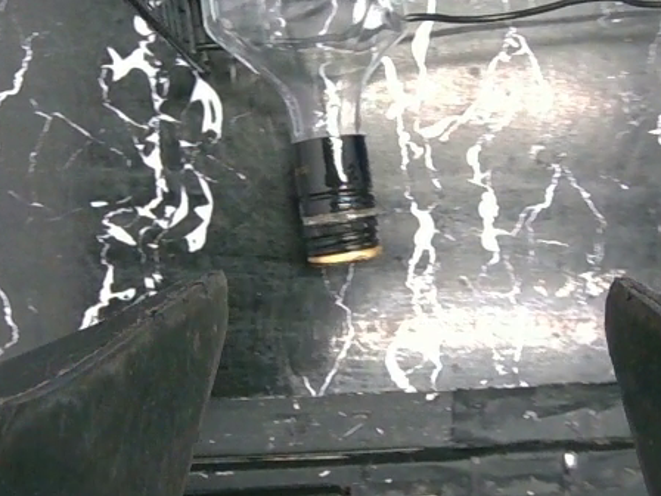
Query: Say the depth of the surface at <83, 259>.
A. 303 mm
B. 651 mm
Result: A
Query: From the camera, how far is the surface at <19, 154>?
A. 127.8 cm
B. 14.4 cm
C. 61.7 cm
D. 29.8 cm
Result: D
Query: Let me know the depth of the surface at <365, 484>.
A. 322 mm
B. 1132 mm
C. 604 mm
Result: A
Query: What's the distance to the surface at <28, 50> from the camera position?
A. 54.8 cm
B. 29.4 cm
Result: B
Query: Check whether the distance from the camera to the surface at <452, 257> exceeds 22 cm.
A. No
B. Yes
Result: B
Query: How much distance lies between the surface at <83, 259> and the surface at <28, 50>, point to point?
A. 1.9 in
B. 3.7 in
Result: B
